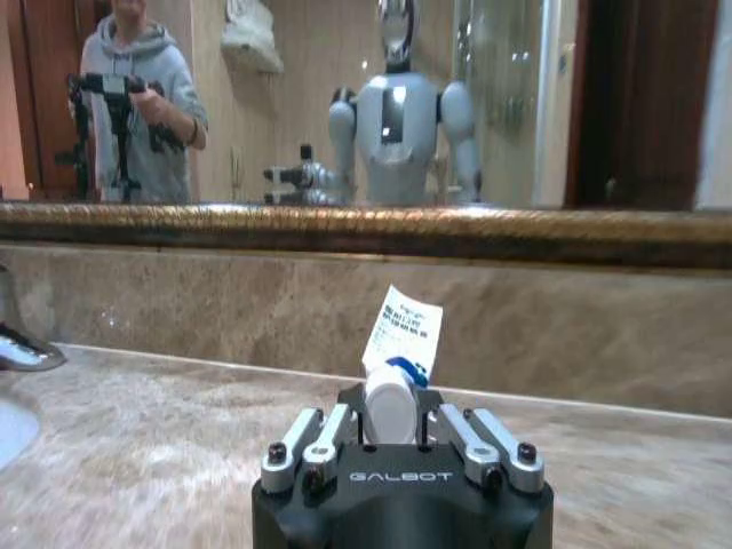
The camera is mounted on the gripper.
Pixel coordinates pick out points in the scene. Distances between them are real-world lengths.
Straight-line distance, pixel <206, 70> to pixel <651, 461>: 2.42 m.
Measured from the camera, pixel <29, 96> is 2.04 m away.
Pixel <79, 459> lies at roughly 0.36 m from the camera.
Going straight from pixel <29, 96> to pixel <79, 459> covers 2.48 m.
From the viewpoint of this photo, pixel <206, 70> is 2.16 m away.
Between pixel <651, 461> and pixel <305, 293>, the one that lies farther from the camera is pixel <305, 293>.
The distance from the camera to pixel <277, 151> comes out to 2.97 m.
